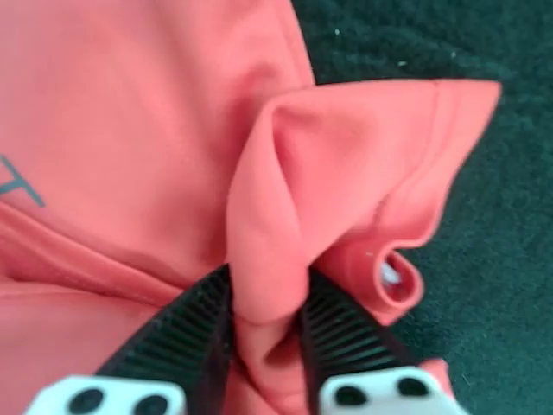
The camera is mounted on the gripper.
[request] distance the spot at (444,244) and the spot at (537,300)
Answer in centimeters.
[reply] About 4.2 cm apart.
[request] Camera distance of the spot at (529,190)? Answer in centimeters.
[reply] 11.9 cm.
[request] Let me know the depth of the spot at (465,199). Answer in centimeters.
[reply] The depth is 12.2 cm.
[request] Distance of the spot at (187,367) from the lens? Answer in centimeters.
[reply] That's 8.4 cm.
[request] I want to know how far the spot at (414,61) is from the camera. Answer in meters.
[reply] About 0.105 m.
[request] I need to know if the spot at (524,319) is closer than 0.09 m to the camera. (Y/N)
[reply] N
